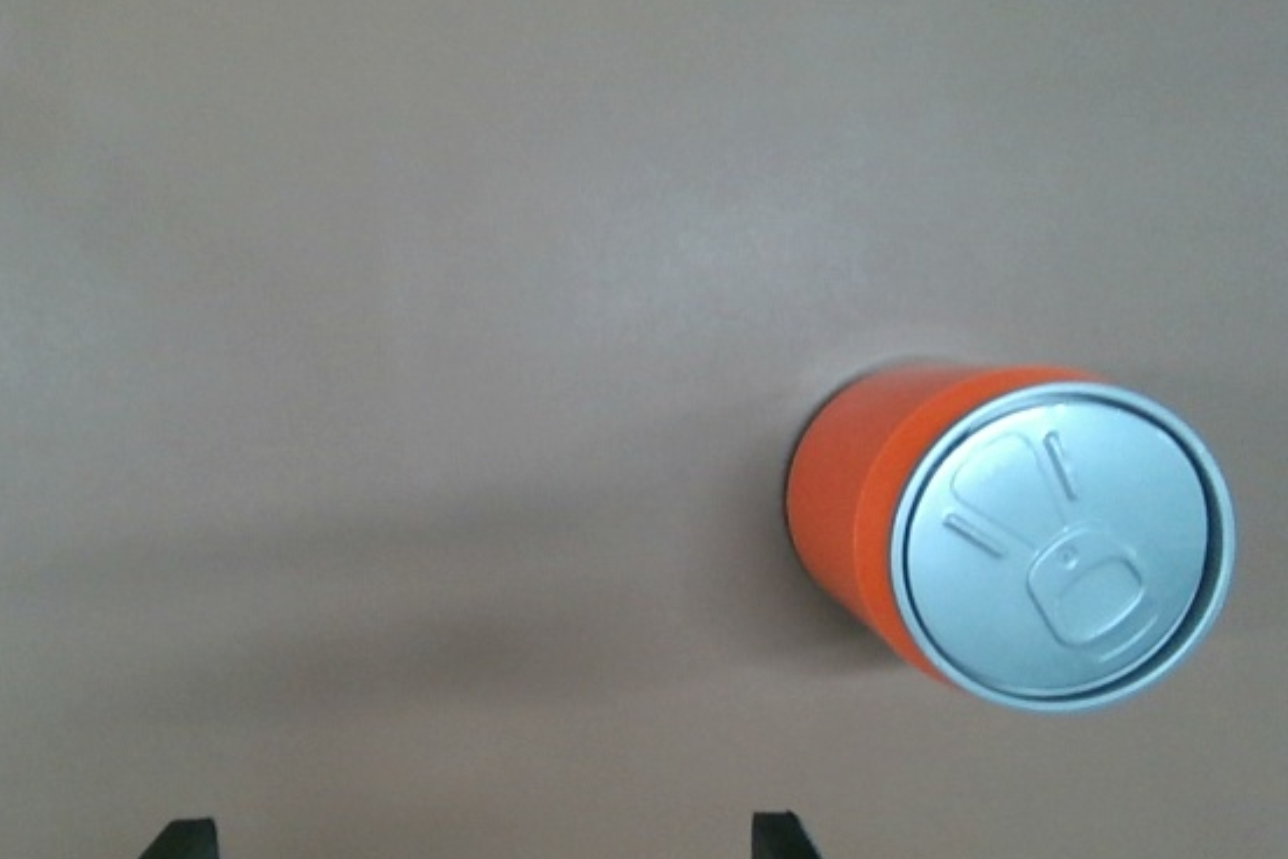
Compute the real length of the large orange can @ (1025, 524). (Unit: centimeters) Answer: Estimated 24.4 cm.
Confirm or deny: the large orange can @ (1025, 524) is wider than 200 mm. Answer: No.
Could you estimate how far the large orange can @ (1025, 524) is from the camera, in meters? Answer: Roughly 0.439 m.
